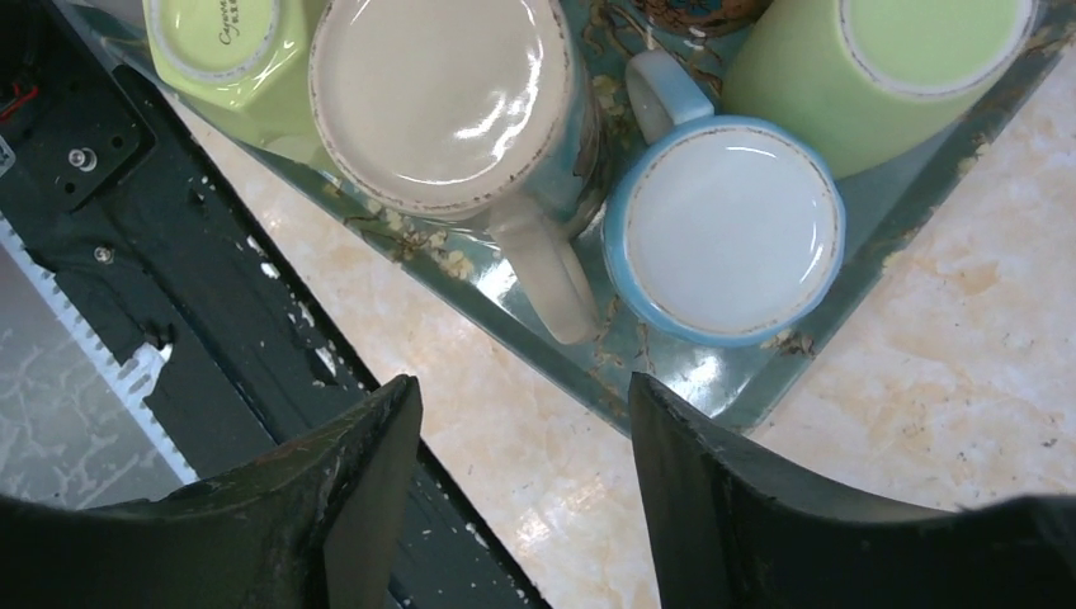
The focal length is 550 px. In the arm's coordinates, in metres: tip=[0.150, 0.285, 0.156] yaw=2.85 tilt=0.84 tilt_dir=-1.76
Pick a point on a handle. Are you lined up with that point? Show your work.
Handle: at (536, 248)
Spot straight below the gripper: (559, 339)
Gap right in the picture ~ -0.002 m
Gap up in the picture ~ 0.040 m
Picture right, in the arm's axes = (cos(yaw), sin(yaw)) = (cos(2.85), sin(2.85)) = (-0.958, 0.287)
Picture up, in the arm's axes = (-sin(yaw), cos(yaw)) = (-0.287, -0.958)
Move = gap right * picture right + gap up * picture up = -0.002 * (-0.958, 0.287) + 0.040 * (-0.287, -0.958) = (-0.010, -0.039) m
Goal = tip + move = (0.150, 0.285) + (-0.010, -0.039) = (0.140, 0.246) m
Distance to move = sqrt((-0.010)**2 + (-0.039)**2) = 0.040 m
Lined up (within 0.02 m)? 0.040 >= 0.02, so no
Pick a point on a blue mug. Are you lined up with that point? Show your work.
Blue mug: at (722, 231)
Spot straight below the gripper: (559, 339)
Gap right in the picture ~ 0.061 m
Gap up in the picture ~ 0.046 m
Picture right, in the arm's axes = (cos(yaw), sin(yaw)) = (cos(2.85), sin(2.85)) = (-0.958, 0.287)
Picture up, in the arm's axes = (-sin(yaw), cos(yaw)) = (-0.287, -0.958)
Move = gap right * picture right + gap up * picture up = 0.061 * (-0.958, 0.287) + 0.046 * (-0.287, -0.958) = (-0.072, -0.027) m
Goal = tip + move = (0.150, 0.285) + (-0.072, -0.027) = (0.078, 0.258) m
Distance to move = sqrt((-0.072)**2 + (-0.027)**2) = 0.077 m
Lined up (within 0.02 m)? 0.077 >= 0.02, so no
